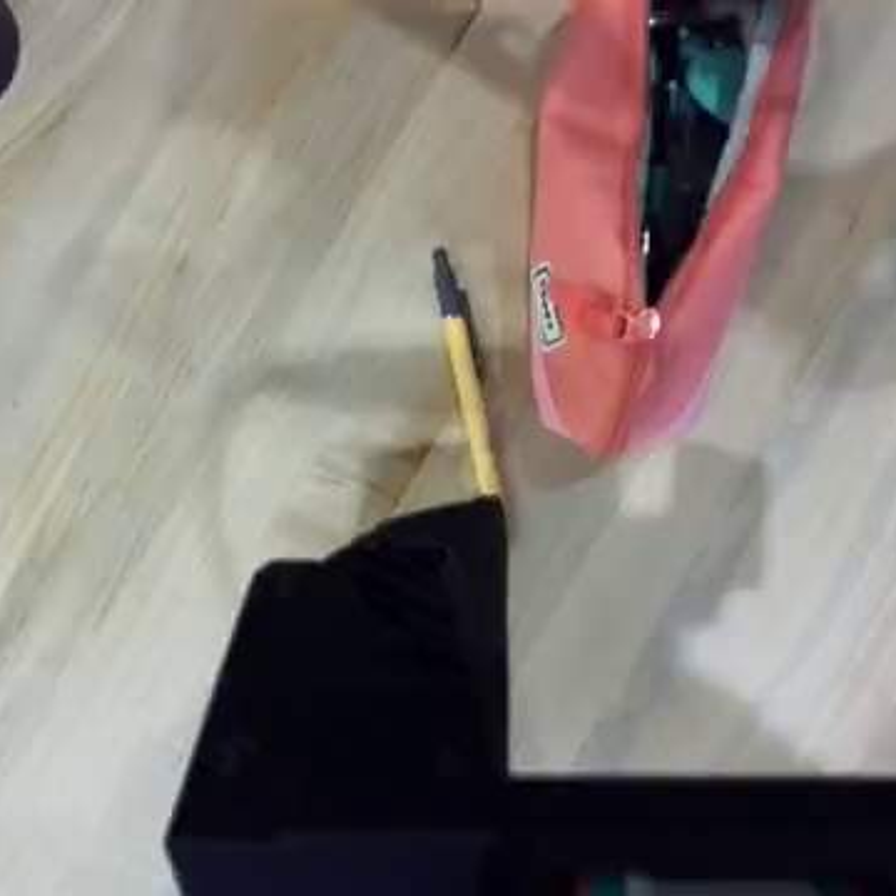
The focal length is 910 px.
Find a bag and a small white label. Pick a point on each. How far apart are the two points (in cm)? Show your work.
Bag: at (668, 110), depth ≈ 41.3 cm
Small white label: at (551, 334), depth ≈ 40.1 cm
Offset in the image plane ≈ 11.7 cm
Depth offset = 41.3 − 40.1 = 1.2 cm
Distance = √(offset in the image plane² + depth offset²) = √(11.7² + 1.2²) = 11.8 cm
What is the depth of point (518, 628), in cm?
43.8
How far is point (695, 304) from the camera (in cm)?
36.5
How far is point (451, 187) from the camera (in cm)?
43.6
